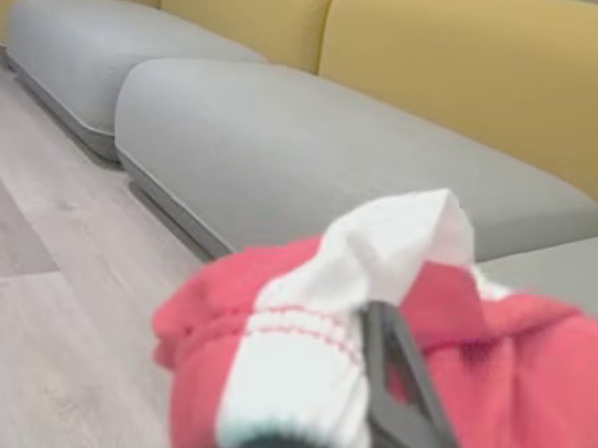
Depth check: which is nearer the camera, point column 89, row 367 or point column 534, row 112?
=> point column 89, row 367
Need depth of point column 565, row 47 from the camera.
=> 1.30 m
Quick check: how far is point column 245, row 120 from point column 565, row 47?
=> 0.66 m
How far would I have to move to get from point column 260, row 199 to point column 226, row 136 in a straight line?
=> 0.19 m
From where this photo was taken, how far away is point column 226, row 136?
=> 1.32 m
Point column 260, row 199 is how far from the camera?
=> 1.20 m
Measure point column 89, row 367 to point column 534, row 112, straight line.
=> 1.00 m
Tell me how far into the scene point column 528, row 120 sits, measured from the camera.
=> 1.38 m
